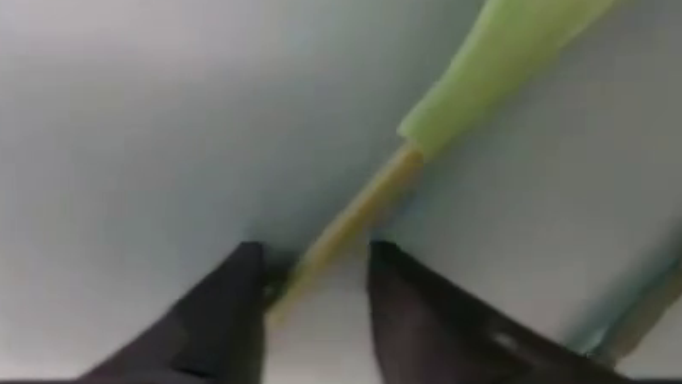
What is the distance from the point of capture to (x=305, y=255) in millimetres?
105

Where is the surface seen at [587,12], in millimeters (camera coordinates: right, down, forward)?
(39, -29, 93)

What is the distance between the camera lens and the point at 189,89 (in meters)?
0.095

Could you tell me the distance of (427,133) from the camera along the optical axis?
9.8 cm

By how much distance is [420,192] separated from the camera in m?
0.103

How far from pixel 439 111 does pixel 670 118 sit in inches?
1.57

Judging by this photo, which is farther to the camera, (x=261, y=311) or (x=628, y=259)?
(x=628, y=259)

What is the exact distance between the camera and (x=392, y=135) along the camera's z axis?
100 mm

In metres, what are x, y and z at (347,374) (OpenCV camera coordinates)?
(0.001, 0.036, 0.112)

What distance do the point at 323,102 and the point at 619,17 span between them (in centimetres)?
5.1

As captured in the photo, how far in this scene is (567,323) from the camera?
111 mm

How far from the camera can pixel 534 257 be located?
107 millimetres

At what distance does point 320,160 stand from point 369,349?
3.9 cm

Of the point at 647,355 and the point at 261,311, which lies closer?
the point at 261,311

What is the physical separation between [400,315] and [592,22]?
0.189 feet

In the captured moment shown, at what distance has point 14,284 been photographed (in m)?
0.103

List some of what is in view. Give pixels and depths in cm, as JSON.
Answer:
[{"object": "thin green stem", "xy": [346, 225], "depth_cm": 10.2}]
